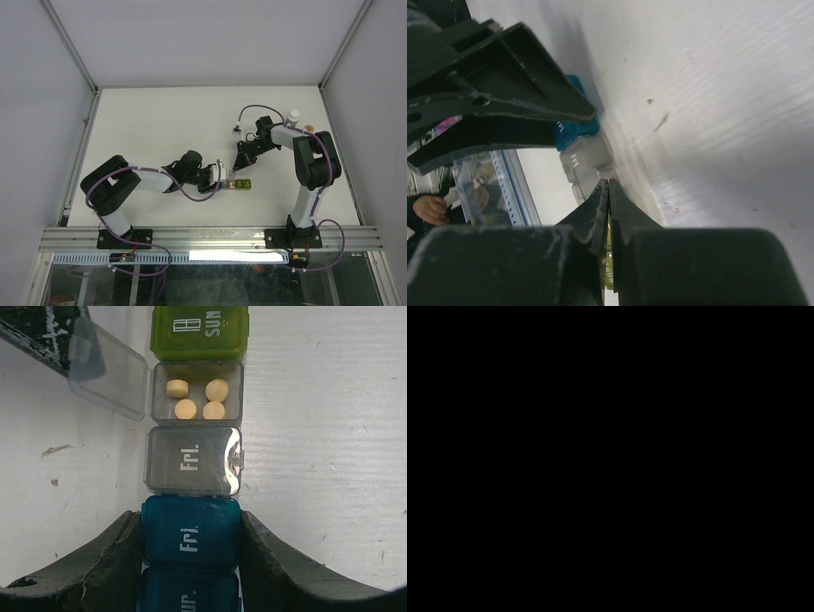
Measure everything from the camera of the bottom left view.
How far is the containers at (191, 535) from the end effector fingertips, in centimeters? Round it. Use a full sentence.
Measured at the fingertips, my distance to the containers at (191, 535) is 2 cm.
